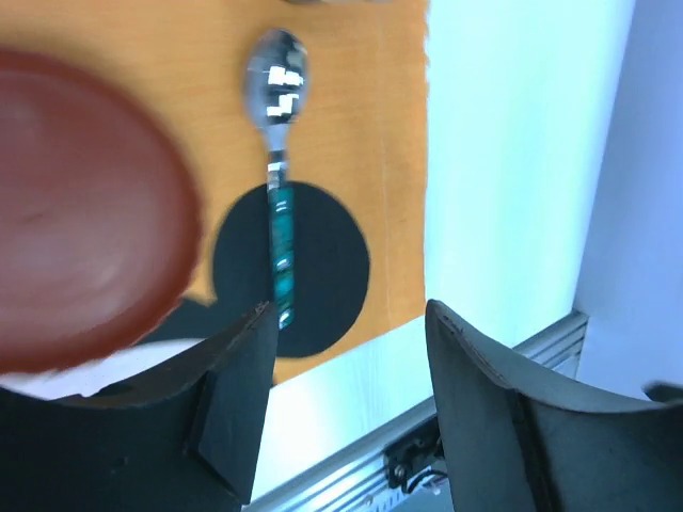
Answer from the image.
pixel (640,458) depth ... 42 mm
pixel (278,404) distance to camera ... 370 mm
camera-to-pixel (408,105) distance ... 326 mm
